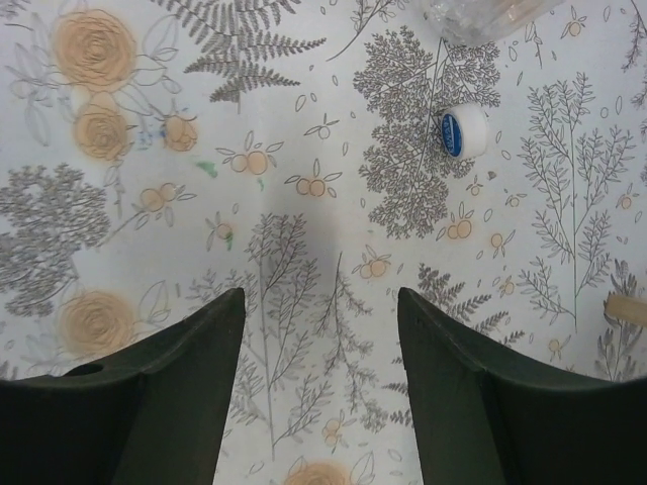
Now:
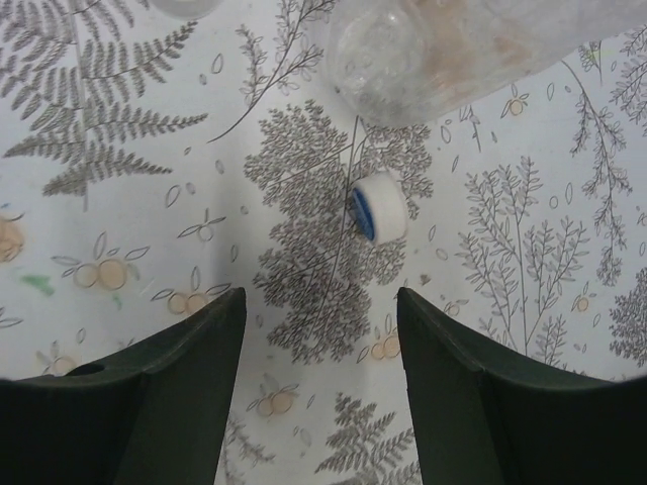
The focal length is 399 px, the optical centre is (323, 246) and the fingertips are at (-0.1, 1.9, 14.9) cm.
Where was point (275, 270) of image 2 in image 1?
[375, 163]
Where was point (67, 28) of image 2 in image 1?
out of view
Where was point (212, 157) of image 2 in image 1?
[330, 72]
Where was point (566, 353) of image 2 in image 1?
[609, 243]
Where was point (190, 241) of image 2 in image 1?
[313, 139]
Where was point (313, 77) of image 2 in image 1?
[407, 6]
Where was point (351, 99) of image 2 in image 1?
[436, 24]
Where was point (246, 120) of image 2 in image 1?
[355, 43]
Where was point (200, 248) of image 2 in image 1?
[320, 144]
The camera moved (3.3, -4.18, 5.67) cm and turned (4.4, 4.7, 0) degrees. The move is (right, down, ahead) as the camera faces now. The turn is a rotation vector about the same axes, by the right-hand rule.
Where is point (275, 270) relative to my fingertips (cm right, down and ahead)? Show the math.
Match in image 1: (375, 163)
Lens distortion: small
Without the rotation = (375, 163) rotated by (-4.4, -4.7, 0) degrees = (342, 195)
Disparity in y = 195 - 270 = -75 px
Pixels from centre = 195 - 246 = -51 px
Depth = (focal length × move down - pixels from centre × move ahead) / disparity = (399 × (-4.18) - (-51) × 5.67) / (-75) = (-1667.82 - (-289.17)) / (-75) = -1378.65 / (-75) = 18.4 cm
Right of the camera = (x - centre x) × depth / focal length = (275 - 323) × 18.4 / 399 = -2.2 cm
Down from the camera = (y - centre y) × depth / focal length = (270 - 246) × 18.4 / 399 = 1.1 cm
Offset = (right, down, depth) - fingertips = (-2.2, 1.1, 18.4) - (-0.1, 1.9, 14.9) = (-2.1, -0.8, 3.5) cm
Between the fingers? no
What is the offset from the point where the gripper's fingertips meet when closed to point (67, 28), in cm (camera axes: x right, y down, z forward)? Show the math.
Match in image 1: out of view, so can't triangulate
Depth by eye ≈ 15.5 cm
Right of the camera ≈ -10.1 cm
Down from the camera ≈ -8.6 cm
Offset = (right, down, depth) - fingertips = (-10.1, -8.6, 15.5) - (-0.1, 1.9, 14.9) = (-10.0, -10.5, 0.6) cm
Between the fingers? no
